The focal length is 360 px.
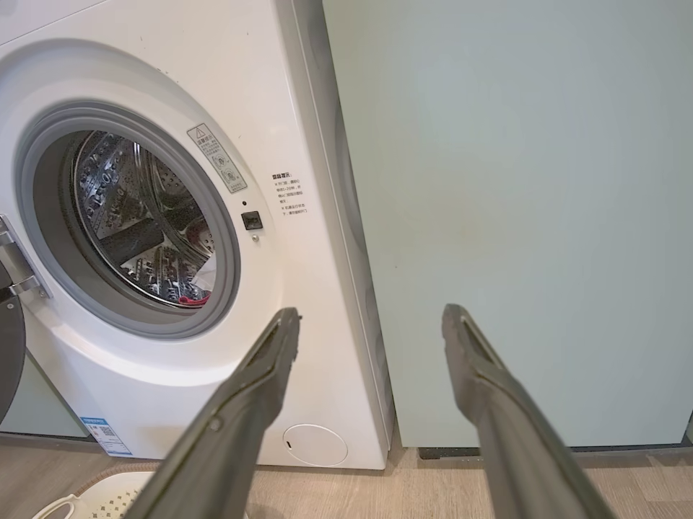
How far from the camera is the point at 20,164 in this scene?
0.465 meters

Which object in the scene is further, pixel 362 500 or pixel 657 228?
pixel 362 500

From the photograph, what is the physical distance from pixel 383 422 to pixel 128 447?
0.529 m

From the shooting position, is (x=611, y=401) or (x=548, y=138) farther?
(x=611, y=401)

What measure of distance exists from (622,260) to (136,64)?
22.38 inches

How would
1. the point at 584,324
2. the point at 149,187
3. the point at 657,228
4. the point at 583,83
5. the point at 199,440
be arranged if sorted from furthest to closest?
1. the point at 149,187
2. the point at 584,324
3. the point at 657,228
4. the point at 583,83
5. the point at 199,440

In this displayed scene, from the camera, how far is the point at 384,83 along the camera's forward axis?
1.108 feet

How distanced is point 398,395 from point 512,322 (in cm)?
19.6

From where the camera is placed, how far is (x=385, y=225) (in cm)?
40.0

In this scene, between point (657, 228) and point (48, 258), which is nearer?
point (657, 228)

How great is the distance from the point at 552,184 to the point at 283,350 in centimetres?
36.1

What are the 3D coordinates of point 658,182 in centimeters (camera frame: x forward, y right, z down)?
(32.9, 31.7, -7.9)

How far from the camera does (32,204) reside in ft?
1.624

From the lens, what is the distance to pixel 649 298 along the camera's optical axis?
381 mm

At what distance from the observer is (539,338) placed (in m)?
0.427

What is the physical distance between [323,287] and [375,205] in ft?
0.408

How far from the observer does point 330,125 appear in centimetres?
37.4

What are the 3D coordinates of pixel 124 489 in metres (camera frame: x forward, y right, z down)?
(0.559, -0.351, 0.365)

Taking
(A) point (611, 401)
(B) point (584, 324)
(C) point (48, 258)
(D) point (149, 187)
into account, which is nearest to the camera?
(B) point (584, 324)

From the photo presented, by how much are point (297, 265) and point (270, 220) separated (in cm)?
6.4

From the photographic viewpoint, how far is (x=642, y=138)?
316 millimetres

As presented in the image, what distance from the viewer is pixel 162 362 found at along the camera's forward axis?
593 millimetres

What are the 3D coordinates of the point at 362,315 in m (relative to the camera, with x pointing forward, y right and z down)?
(0.470, 0.022, 0.076)
